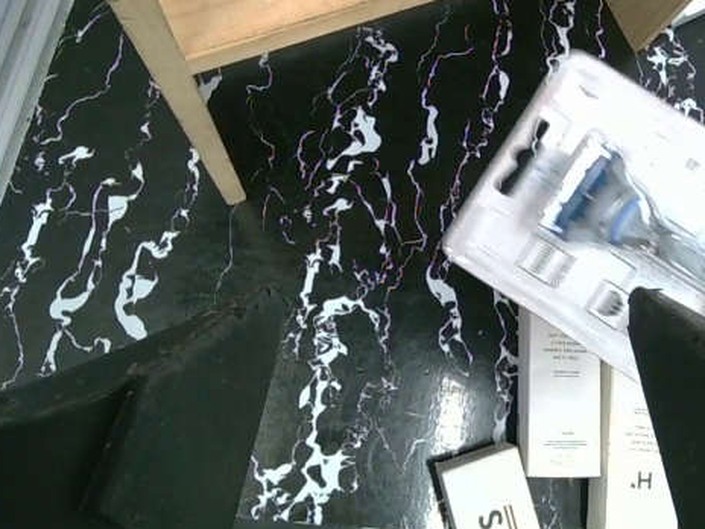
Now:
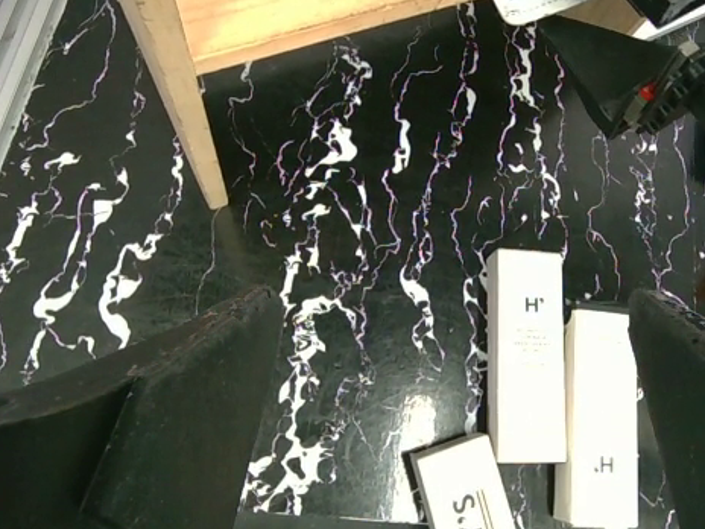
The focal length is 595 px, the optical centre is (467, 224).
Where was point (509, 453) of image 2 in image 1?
[539, 467]
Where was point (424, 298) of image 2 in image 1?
[452, 299]
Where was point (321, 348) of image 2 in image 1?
[343, 351]
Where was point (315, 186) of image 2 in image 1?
[337, 179]
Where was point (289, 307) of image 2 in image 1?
[309, 308]
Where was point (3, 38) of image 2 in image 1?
[17, 26]
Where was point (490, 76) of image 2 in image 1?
[524, 58]
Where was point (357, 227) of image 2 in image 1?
[381, 222]
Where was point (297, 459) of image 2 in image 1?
[317, 467]
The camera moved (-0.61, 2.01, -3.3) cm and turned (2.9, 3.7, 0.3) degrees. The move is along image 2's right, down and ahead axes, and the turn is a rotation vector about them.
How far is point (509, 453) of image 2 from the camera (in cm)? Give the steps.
Same point in image 1: (539, 467)
Lens distortion: small
With the camera's turn undone = (539, 467) rotated by (-2.9, -3.7, -0.3) degrees = (503, 501)
Parallax in y = 501 - 453 = 48 px
Pixels from centre = 501 - 224 = 277 px
Depth = (focal length · move down - pixels from centre · move ahead) / parallax = (595 · 2.01 - 277 · (-3.3)) / 48 = (1195.95 - (-914.1)) / 48 = 2110.05 / 48 = 44.0 cm
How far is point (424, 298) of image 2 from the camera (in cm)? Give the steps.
Same point in image 1: (452, 299)
Lens distortion: small
With the camera's turn undone = (452, 299) rotated by (-2.9, -3.7, -0.3) degrees = (414, 330)
Parallax in y = 330 - 298 = 32 px
Pixels from centre = 330 - 224 = 106 px
Depth = (focal length · move down - pixels from centre · move ahead) / parallax = (595 · 2.01 - 106 · (-3.3)) / 32 = (1195.95 - (-349.8)) / 32 = 1545.75 / 32 = 48.3 cm
